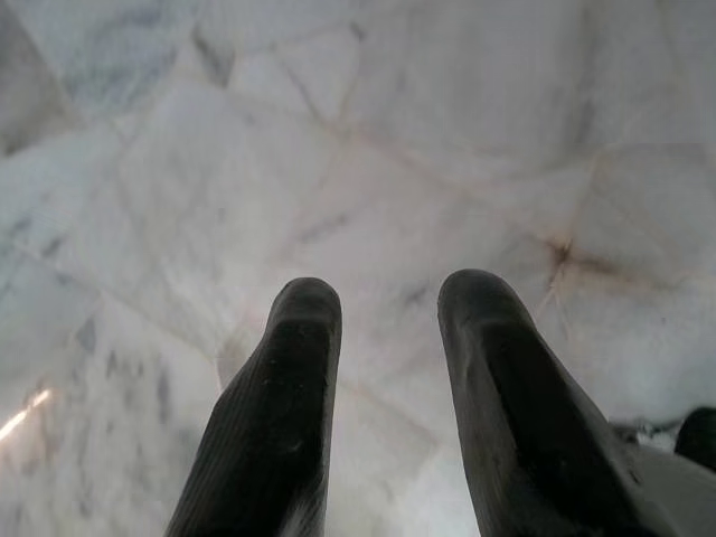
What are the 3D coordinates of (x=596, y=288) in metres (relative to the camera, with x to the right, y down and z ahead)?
(0.340, 0.035, 0.639)

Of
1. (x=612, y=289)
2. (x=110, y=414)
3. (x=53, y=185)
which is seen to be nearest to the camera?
(x=612, y=289)

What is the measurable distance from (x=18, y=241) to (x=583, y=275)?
3.096 feet

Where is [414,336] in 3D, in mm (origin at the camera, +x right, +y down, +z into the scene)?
(82, 106, 660)

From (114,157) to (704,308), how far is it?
95.8 centimetres

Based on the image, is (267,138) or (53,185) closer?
(267,138)

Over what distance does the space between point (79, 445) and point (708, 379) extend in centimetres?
94.5

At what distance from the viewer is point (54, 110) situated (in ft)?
2.735

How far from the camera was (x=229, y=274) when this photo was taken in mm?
712

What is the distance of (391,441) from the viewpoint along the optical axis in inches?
25.64

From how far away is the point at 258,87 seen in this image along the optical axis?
73.9 cm

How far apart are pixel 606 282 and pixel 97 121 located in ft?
2.917

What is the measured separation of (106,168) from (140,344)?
317 millimetres

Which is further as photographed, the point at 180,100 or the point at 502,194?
the point at 180,100

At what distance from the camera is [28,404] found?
2.425ft

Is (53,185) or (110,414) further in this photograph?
(53,185)

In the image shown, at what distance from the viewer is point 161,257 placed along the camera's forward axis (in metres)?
0.734

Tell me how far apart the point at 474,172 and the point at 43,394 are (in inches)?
30.78

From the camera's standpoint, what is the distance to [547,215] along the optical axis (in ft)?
2.161

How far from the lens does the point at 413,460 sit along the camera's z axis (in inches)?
25.42

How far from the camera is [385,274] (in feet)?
2.221

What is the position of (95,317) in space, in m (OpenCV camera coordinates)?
(-0.434, 0.089, 0.741)

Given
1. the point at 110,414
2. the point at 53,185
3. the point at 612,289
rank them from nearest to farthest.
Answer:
the point at 612,289
the point at 110,414
the point at 53,185
